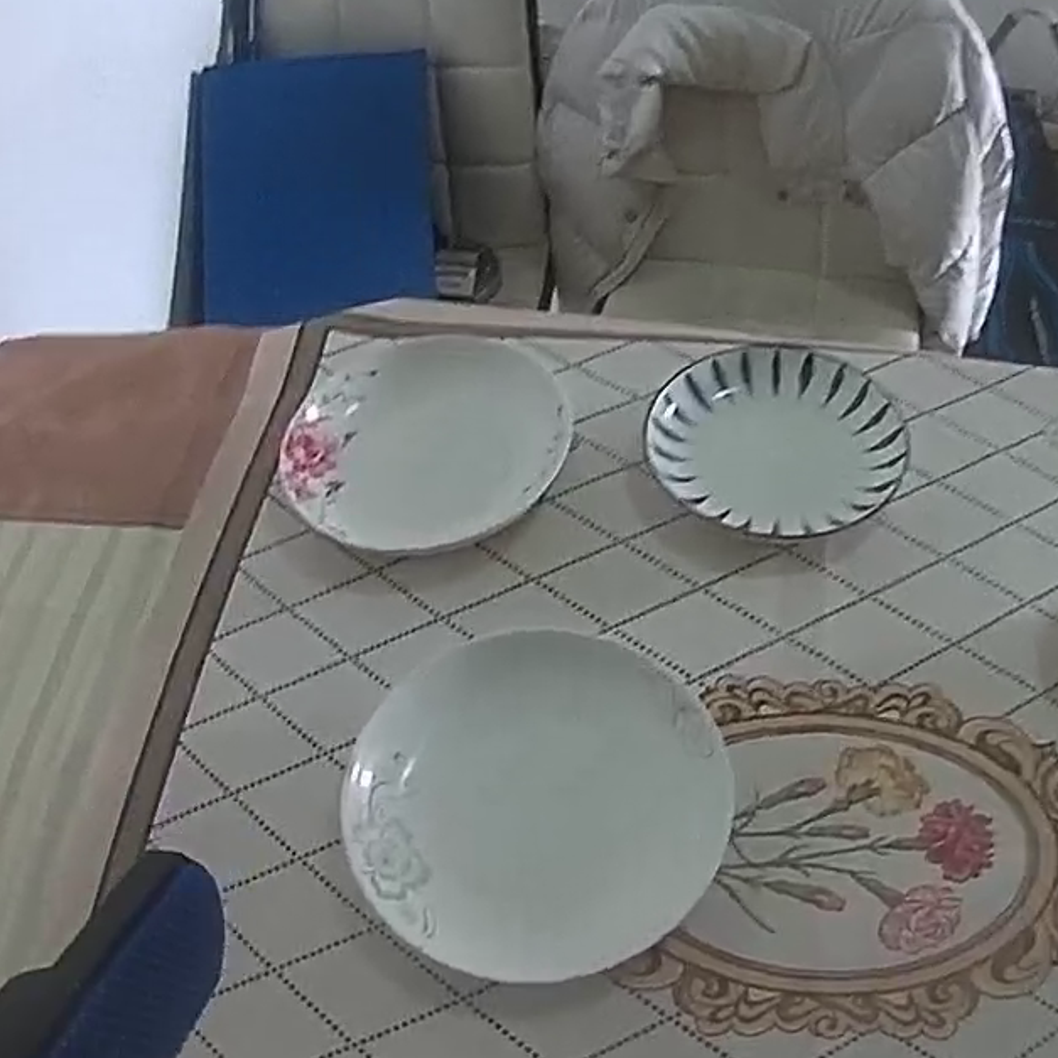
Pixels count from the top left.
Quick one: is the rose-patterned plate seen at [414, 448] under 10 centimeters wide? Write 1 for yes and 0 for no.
0

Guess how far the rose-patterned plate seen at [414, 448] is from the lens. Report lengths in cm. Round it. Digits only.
73

